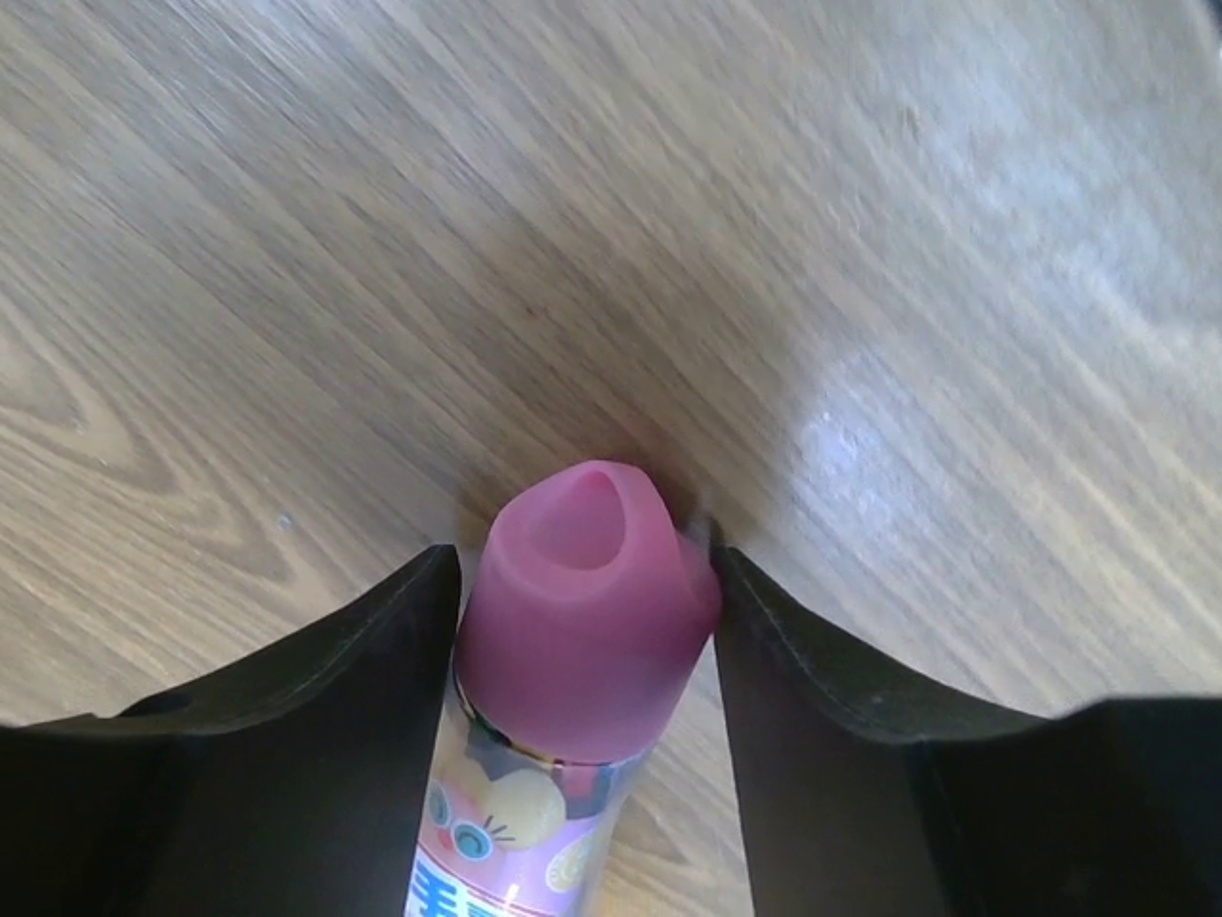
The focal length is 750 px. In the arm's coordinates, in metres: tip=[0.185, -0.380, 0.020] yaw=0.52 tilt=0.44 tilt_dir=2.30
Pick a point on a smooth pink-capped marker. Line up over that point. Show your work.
Smooth pink-capped marker: pixel (573, 648)
Going straight down, the gripper lands at: (584, 561)
Offset right in the image ~ 0.002 m
Offset up in the image ~ 0.002 m
Image right, in the arm's axes = (cos(yaw), sin(yaw)) = (cos(0.52), sin(0.52)) = (0.868, 0.497)
Image up, in the arm's axes = (-sin(yaw), cos(yaw)) = (-0.497, 0.868)
Move = offset right * image right + offset up * image up = 0.002 * (0.868, 0.497) + 0.002 * (-0.497, 0.868) = (0.001, 0.003) m
Target = tip + move = (0.185, -0.380) + (0.001, 0.003) = (0.186, -0.377) m
Distance to move = sqrt(0.001**2 + 0.003**2) = 0.003 m
Lined up to begin with (within 0.02 m)? 0.003 < 0.02, so yes
